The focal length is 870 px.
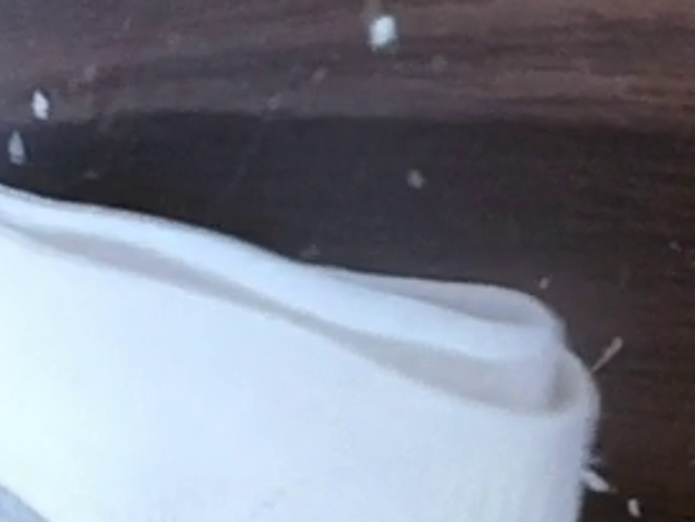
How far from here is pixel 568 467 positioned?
81mm

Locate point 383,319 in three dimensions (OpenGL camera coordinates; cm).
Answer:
(0.4, -0.6, -8.6)

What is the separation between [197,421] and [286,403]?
0.038 ft

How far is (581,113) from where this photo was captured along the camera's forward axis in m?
0.082

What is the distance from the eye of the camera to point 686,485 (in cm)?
8.2

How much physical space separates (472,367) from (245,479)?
28 mm

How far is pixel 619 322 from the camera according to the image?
8.3 centimetres

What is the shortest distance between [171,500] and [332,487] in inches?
0.85

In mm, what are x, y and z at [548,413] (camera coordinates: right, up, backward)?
(19, -14, -79)

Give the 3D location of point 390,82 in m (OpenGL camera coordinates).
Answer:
(0.004, 0.019, -0.090)

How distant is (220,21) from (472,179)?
0.035 meters

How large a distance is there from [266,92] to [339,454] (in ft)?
0.133

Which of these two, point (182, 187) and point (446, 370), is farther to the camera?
point (182, 187)

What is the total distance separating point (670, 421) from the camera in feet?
0.268

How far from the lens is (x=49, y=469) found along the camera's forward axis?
0.104 meters

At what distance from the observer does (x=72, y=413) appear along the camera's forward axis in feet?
0.325

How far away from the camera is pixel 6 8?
111mm

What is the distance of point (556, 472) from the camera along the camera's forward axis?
8.0 cm

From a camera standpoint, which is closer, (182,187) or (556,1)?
(556,1)
